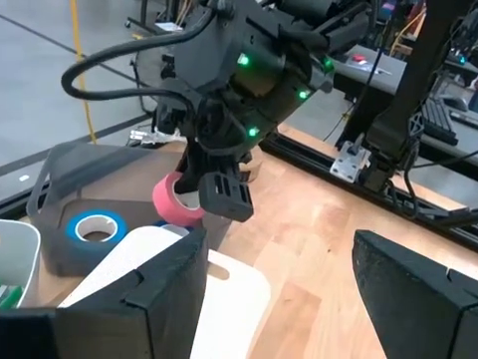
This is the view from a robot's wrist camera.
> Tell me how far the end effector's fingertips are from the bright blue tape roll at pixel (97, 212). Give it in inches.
12.6 inches
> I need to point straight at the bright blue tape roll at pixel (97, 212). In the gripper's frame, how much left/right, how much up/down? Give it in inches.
7.3 inches left / 4.1 inches down
